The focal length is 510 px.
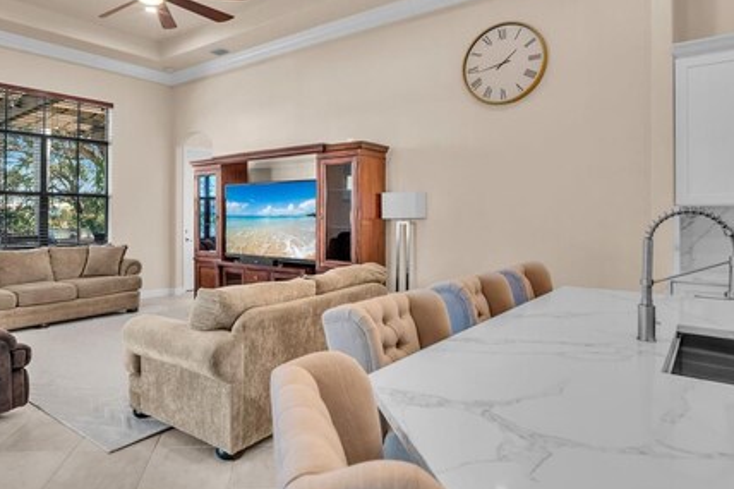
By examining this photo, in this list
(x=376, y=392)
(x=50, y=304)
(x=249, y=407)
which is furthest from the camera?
(x=50, y=304)

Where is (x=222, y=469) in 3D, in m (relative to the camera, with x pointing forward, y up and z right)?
(2.48, -1.11, -0.73)

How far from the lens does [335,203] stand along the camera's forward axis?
17.4 feet

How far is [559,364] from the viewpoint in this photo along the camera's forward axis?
143 cm

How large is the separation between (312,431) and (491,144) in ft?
14.6

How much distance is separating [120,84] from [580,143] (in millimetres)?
5884

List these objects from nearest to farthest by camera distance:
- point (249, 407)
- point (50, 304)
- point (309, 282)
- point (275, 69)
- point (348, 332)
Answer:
point (348, 332), point (249, 407), point (309, 282), point (50, 304), point (275, 69)

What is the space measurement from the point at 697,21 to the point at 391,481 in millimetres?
4548

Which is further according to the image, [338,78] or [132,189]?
[132,189]

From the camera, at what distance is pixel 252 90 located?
21.2ft

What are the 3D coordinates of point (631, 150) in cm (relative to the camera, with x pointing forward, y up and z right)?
(420, 73, 199)

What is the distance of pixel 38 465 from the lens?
2.39 m

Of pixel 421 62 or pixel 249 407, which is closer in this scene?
pixel 249 407

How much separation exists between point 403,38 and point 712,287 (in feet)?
11.2

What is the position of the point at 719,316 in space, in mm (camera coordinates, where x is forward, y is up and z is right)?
(2217, -276, 1355)

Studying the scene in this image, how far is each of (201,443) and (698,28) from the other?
14.4 ft

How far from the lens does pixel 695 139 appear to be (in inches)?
146

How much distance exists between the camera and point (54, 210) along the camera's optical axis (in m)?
6.12

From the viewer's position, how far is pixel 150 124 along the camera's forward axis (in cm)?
713

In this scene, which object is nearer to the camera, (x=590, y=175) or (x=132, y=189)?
(x=590, y=175)

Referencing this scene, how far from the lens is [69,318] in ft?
17.7

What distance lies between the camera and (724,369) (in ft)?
6.01

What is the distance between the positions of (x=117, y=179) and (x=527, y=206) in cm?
533
